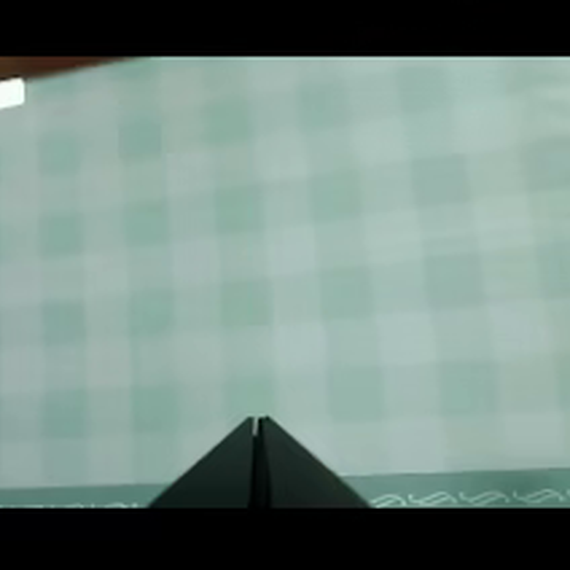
The spot at (x=14, y=420) sits 51.7 cm from the camera.
The spot at (x=12, y=130) has a depth from the camera of 56.4 cm.
From the lens, the spot at (x=12, y=280) is about 53.9 cm away.
From the lens, the spot at (x=380, y=299) is about 48.5 cm away.
From the spot at (x=380, y=299) to the spot at (x=275, y=235) it is 10.0 cm.
